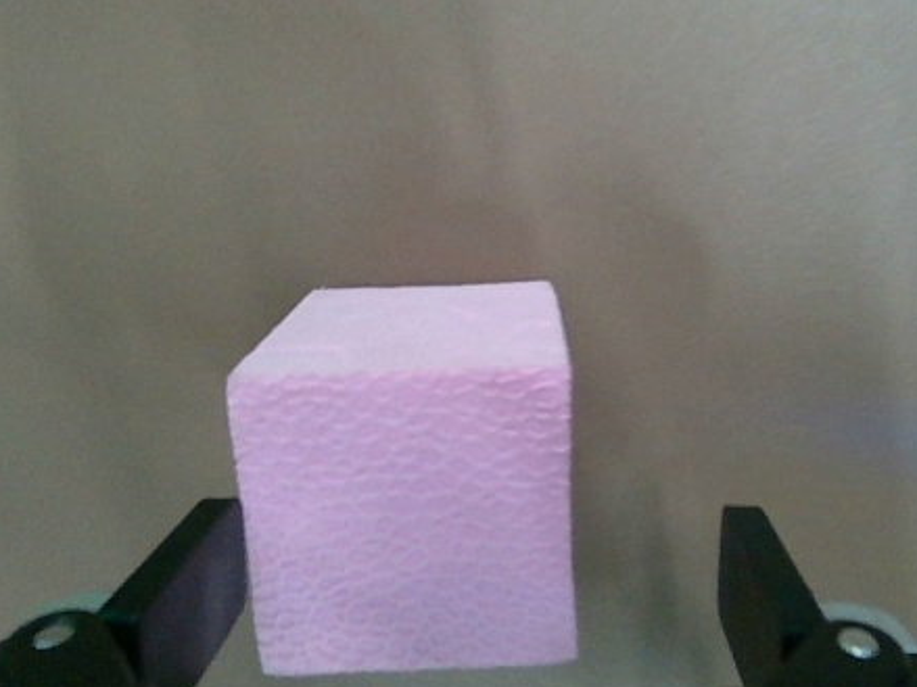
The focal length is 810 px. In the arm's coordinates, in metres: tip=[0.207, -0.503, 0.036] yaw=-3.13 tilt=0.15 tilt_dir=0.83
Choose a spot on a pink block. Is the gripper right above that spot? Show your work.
Pink block: at (400, 414)
Spot straight below the gripper: (484, 546)
Error right in the picture ≈ -0.011 m
Error up in the picture ≈ 0.036 m
Picture right, in the arm's axes = (cos(yaw), sin(yaw)) = (cos(-3.13), sin(-3.13)) = (-1.000, -0.012)
Picture up, in the arm's axes = (-sin(yaw), cos(yaw)) = (0.012, -1.000)
Move = error right × picture right + error up × picture up = -0.011 × (-1.000, -0.012) + 0.036 × (0.012, -1.000) = (0.011, -0.036) m
New position = tip + move = (0.207, -0.503) + (0.011, -0.036) = (0.218, -0.539) m
Distance to move = √(0.011² + (-0.036)²) = 0.038 m
Lined up (within 0.02 m)? 0.038 ≥ 0.02, so no
